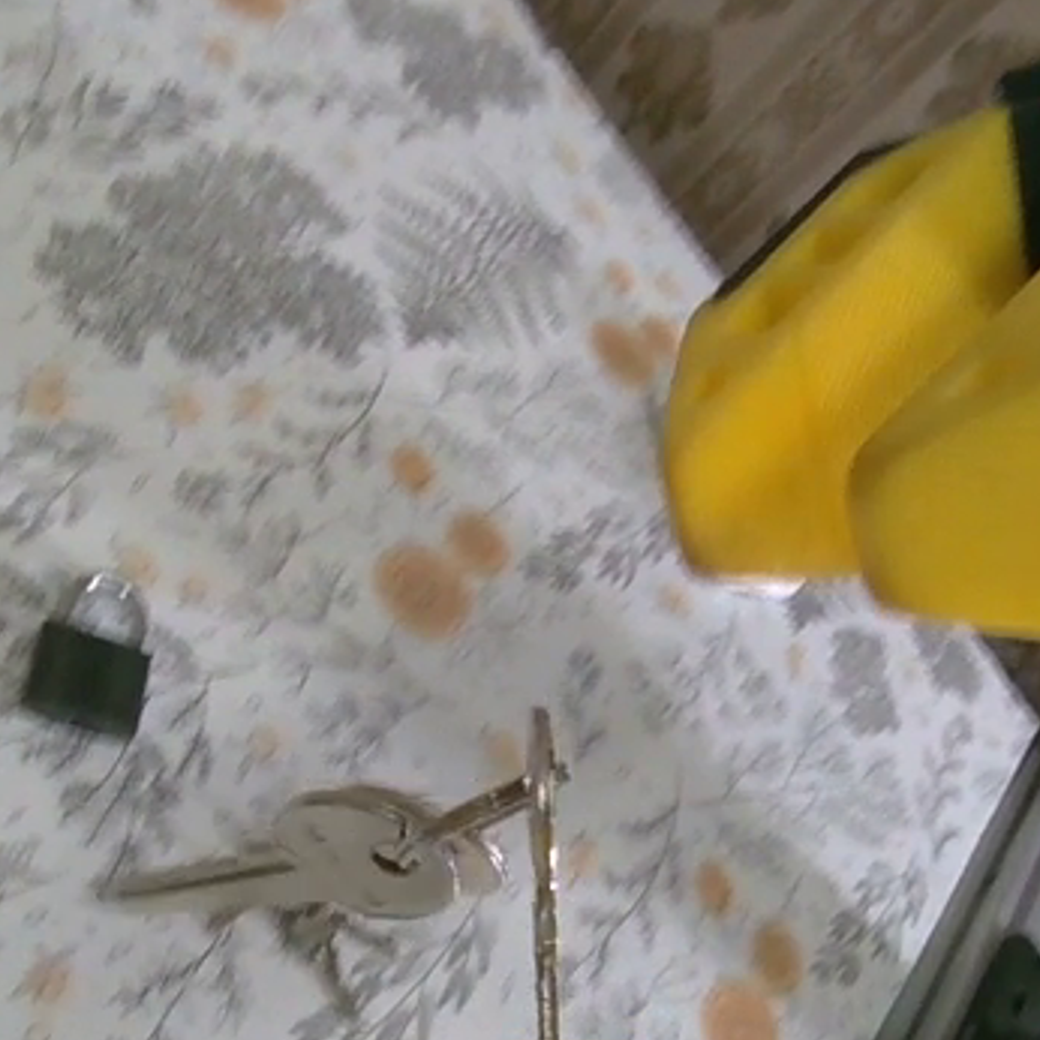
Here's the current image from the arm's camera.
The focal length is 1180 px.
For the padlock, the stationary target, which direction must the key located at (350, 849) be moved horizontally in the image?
left
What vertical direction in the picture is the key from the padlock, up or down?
down
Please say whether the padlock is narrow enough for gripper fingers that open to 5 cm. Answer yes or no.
yes
